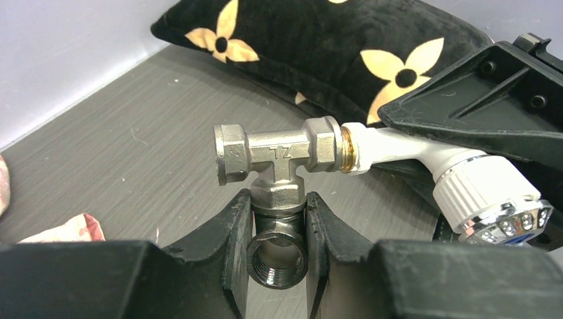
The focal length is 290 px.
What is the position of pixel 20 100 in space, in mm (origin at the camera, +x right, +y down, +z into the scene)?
(-460, -108, 501)

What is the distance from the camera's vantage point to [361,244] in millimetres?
79

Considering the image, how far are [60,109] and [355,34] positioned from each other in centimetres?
57.4

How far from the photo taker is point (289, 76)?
0.548 metres

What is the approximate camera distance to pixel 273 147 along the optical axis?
11.8 cm

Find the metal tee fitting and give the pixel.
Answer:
(275,154)

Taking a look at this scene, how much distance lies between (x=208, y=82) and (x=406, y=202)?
47.8 cm

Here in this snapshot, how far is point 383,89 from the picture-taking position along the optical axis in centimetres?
47.3

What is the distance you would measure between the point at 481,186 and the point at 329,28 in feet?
1.439

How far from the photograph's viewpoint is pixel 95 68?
0.592 meters

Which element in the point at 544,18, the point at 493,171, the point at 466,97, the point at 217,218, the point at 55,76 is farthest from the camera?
the point at 544,18

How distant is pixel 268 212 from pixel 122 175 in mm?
451

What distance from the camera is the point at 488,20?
0.617 metres

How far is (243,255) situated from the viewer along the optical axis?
0.353 ft

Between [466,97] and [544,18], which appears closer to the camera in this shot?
[466,97]

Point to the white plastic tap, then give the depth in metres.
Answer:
(398, 147), 0.144 metres

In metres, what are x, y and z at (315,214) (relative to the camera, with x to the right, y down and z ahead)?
(0.013, 0.020, 0.107)

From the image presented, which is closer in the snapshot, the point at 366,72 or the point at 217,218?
the point at 217,218

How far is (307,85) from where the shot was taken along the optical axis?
53.7cm
